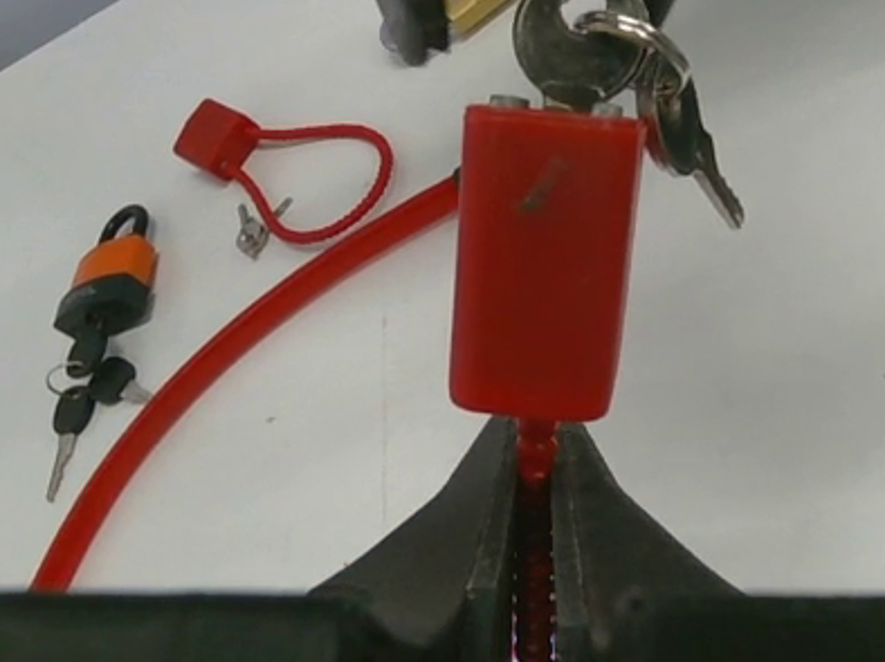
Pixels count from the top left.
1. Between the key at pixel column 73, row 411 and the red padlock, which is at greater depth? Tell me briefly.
The key sits farther back.
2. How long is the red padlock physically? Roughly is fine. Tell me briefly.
It's 3 cm long.
